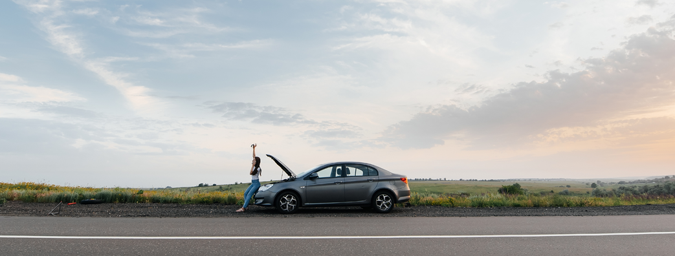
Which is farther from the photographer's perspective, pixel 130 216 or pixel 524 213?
pixel 524 213

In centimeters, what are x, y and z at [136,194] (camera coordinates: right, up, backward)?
(-824, -272, -1663)

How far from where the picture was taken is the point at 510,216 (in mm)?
12079

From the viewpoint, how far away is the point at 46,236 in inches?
292

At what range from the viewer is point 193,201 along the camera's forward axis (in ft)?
52.0

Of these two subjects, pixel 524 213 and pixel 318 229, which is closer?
pixel 318 229

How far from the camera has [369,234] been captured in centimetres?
798

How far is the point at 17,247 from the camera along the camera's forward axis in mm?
6361

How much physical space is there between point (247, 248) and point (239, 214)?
5645 mm

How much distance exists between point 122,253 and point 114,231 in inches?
94.5

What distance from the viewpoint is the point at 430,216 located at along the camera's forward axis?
38.6ft

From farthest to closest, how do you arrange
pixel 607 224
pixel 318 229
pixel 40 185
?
pixel 40 185 > pixel 607 224 > pixel 318 229

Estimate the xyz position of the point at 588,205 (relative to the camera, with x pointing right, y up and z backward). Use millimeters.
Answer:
(9927, -3099, -16752)

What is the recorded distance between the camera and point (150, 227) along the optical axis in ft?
28.5

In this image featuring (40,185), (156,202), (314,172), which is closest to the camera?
(314,172)

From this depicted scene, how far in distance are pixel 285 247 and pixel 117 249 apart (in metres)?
2.59

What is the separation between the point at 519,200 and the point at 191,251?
1479cm

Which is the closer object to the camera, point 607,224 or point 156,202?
point 607,224

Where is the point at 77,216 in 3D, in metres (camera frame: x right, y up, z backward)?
(-7.04, -2.41, -10.94)

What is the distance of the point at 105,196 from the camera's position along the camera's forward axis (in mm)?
15788

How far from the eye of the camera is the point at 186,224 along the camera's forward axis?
935cm

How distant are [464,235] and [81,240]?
693 centimetres

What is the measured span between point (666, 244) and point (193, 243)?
818 cm
